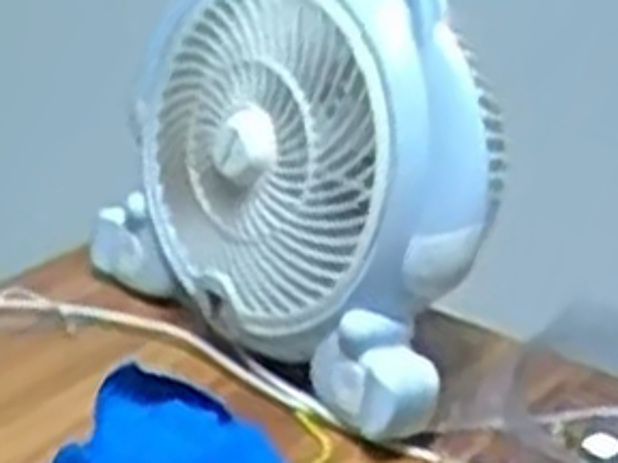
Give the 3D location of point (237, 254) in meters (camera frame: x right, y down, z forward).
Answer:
(-0.041, 0.013, 0.882)

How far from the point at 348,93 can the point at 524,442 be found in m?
0.206

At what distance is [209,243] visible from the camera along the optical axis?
2.948 feet

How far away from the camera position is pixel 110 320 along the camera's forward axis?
924mm

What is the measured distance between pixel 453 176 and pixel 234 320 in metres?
0.163

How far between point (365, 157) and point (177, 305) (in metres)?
0.168

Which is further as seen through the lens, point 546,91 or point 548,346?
point 548,346

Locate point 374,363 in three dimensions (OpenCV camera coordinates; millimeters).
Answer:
(34, 68, 816)

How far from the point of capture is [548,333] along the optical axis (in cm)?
93.4

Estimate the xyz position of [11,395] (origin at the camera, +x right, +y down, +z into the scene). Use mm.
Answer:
(-159, 88, 832)

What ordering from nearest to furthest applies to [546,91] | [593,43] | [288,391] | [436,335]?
[593,43], [546,91], [288,391], [436,335]

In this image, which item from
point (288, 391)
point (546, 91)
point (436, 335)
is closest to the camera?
point (546, 91)

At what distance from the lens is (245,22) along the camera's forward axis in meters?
0.879

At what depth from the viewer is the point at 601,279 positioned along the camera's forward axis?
861 mm

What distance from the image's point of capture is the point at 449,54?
0.825 metres

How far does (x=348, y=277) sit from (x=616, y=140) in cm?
16.8

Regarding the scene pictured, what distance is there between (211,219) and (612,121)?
0.257 m

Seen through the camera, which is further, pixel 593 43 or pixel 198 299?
pixel 198 299

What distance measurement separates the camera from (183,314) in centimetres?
92.1

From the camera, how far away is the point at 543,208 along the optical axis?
2.781 feet

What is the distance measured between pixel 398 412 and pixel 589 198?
0.148 metres

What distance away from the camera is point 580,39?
0.702m

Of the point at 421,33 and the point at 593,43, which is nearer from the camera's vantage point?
the point at 593,43
